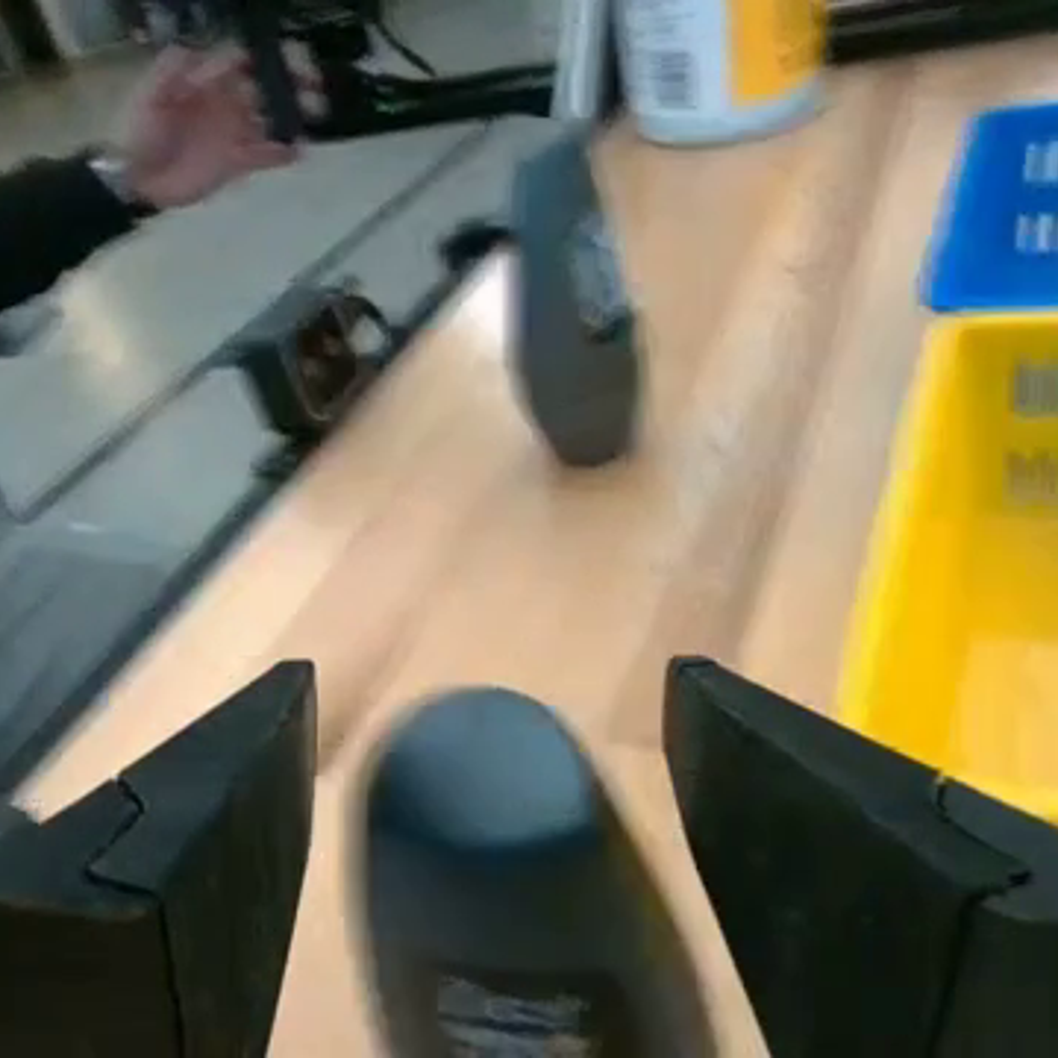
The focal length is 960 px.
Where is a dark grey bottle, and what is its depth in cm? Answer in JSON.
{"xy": [577, 336], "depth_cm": 29.5}
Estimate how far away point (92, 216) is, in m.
0.664
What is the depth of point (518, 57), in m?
0.781
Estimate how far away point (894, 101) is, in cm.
52.8
